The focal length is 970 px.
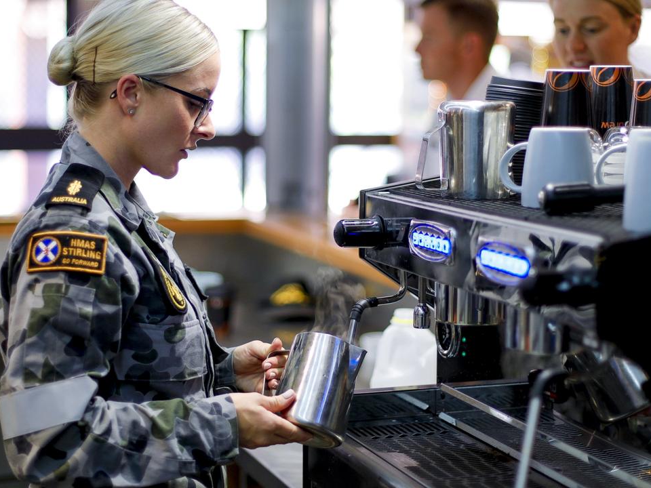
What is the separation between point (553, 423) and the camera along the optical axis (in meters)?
1.33

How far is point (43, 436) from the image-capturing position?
42.0 inches

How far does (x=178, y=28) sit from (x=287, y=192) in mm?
4319

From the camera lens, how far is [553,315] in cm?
92

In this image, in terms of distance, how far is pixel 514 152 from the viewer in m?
1.13

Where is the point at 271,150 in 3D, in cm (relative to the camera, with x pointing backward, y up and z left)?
(-568, 55, 31)

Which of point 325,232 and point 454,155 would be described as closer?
point 454,155

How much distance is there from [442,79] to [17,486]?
2.02 m

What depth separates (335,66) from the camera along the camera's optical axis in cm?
677

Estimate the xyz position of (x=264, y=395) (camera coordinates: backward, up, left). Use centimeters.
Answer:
(-125, -19, 8)

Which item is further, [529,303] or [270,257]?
[270,257]

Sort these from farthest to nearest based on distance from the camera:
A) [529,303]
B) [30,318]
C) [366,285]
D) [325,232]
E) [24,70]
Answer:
1. [24,70]
2. [325,232]
3. [366,285]
4. [30,318]
5. [529,303]

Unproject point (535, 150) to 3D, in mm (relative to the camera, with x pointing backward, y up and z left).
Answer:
(-1054, 102, -230)

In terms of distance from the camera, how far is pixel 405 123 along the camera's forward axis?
5.82 m

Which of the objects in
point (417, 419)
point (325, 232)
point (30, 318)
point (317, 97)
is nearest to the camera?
point (30, 318)

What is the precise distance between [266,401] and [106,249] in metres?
0.26

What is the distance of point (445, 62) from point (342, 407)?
2.18 m

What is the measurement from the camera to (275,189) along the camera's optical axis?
559 centimetres

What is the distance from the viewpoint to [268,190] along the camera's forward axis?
18.5 feet

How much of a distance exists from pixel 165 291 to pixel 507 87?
0.56m

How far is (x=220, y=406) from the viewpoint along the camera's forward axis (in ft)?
3.80

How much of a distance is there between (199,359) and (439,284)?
33 cm

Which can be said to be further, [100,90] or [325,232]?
[325,232]
